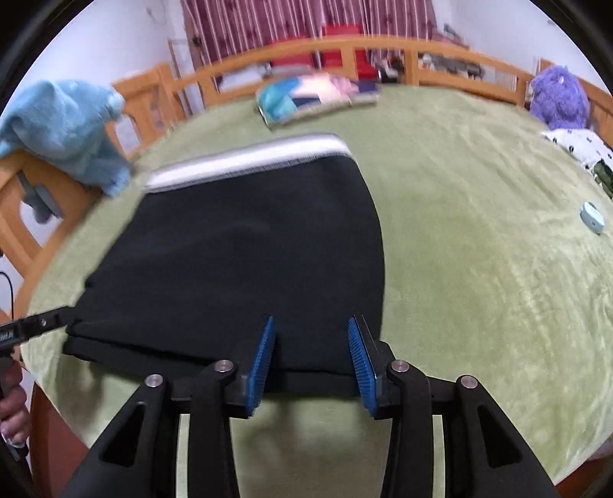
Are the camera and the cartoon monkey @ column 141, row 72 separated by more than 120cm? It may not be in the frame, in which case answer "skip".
skip
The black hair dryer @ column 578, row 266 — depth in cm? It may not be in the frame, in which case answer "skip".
skip
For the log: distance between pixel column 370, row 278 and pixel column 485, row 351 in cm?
11.3cm
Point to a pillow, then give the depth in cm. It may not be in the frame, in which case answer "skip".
column 314, row 98, 53.1cm
